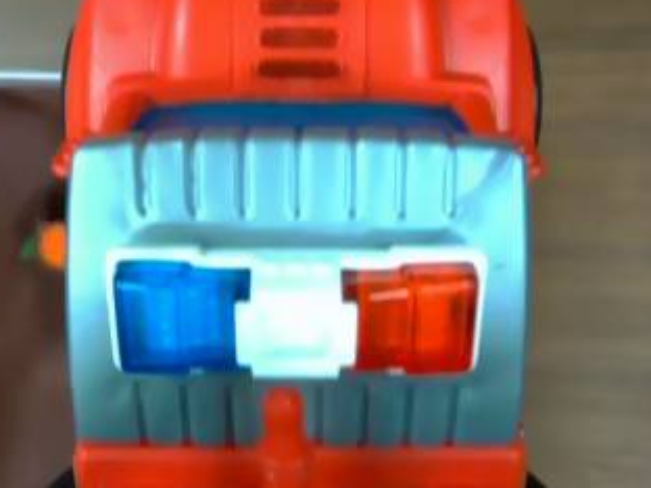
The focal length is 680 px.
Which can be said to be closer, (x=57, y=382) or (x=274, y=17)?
(x=274, y=17)

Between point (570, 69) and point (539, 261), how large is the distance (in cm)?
9.4

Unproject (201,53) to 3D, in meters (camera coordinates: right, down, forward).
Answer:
(-0.013, -0.019, 0.067)

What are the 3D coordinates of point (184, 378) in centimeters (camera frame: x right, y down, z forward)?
(-1.3, 1.2, 6.0)

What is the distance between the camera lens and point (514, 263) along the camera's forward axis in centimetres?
6.1

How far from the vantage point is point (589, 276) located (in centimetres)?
31.9

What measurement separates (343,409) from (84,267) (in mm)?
27

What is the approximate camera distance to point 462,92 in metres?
0.068

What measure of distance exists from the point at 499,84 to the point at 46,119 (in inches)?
10.73

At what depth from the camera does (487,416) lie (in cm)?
6.4

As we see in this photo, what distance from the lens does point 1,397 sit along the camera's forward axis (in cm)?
29.0

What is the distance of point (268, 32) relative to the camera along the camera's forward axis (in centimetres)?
6.8

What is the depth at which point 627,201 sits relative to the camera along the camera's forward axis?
320 millimetres

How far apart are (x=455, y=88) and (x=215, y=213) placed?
0.090ft

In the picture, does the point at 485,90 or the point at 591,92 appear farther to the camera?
the point at 591,92

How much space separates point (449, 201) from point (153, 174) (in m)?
0.026

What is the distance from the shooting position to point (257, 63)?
0.067 meters

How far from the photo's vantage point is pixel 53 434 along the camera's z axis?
0.326 meters

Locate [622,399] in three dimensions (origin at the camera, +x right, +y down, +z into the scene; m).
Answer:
(0.135, 0.070, 0.313)
